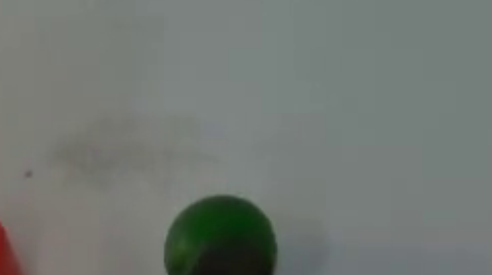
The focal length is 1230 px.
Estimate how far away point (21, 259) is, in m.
0.512
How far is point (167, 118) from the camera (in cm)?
55.7
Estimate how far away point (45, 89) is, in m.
0.566
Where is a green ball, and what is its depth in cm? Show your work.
Position in the image: (219, 219)
Opposite edges: (165, 245), (270, 224)
Span in pixels = √((270 - 165)² + (245 - 224)²) = 107 px
Actual span ≈ 4.2 cm
Depth = focal length × actual span / span in pixels = 1230 × 4.2 / 107 = 48.3 cm
